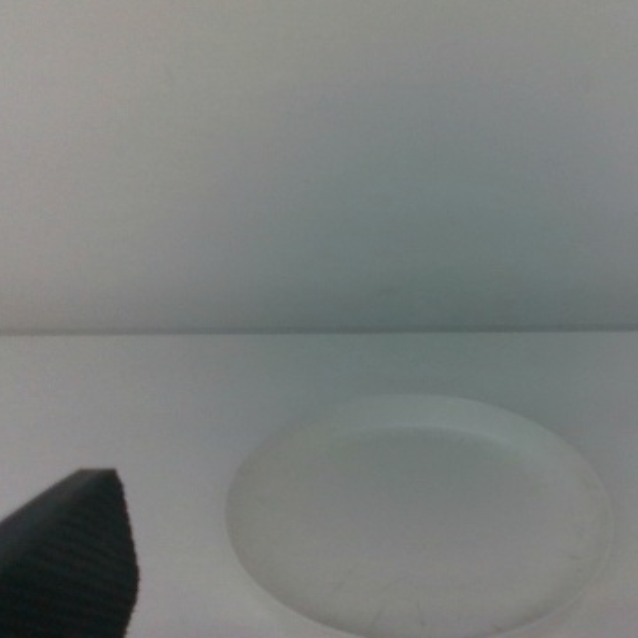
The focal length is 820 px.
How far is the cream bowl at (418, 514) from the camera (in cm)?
39.8
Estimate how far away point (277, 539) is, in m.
0.388
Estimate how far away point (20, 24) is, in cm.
53.5
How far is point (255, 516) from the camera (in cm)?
40.1
